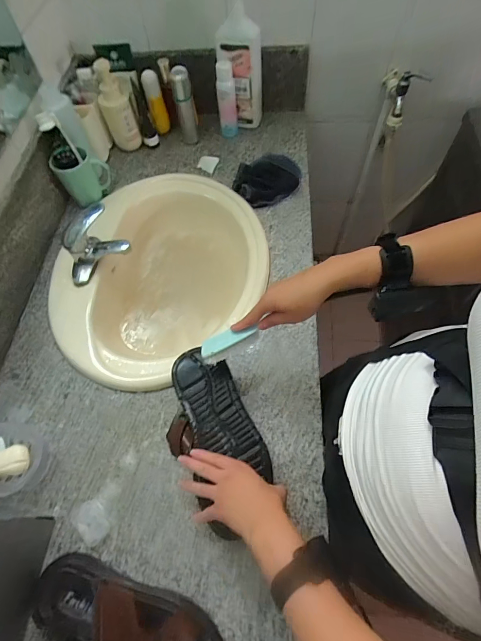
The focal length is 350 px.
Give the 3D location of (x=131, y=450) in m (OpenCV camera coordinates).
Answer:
(-0.180, 0.215, 0.581)

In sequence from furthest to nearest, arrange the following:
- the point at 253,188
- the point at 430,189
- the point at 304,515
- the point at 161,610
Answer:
the point at 430,189 > the point at 253,188 > the point at 304,515 > the point at 161,610

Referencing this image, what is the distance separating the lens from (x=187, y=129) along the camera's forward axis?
2.870ft

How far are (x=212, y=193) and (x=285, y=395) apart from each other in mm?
495

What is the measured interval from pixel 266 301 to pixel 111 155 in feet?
2.241

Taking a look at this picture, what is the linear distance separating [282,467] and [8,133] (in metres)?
0.798

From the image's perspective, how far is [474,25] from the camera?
0.802 m

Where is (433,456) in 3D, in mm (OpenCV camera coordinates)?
(167, 118, 306)

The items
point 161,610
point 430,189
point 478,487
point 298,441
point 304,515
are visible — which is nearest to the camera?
point 478,487

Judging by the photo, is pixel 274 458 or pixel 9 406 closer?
pixel 274 458

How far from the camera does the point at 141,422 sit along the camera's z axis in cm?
60.3

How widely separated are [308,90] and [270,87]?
0.351 feet

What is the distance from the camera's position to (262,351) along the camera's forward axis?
64.9 centimetres

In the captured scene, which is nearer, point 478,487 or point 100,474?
point 478,487

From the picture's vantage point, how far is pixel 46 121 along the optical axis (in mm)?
709

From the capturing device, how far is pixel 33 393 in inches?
24.91

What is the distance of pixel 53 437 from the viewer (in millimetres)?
597

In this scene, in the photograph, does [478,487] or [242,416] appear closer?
[478,487]

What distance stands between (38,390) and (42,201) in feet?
1.312

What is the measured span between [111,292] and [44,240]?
7.38 inches

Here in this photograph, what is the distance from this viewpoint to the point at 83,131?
79.7 cm

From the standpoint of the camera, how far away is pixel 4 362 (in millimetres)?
670

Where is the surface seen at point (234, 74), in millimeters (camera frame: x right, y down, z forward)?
(-14, -564, 807)
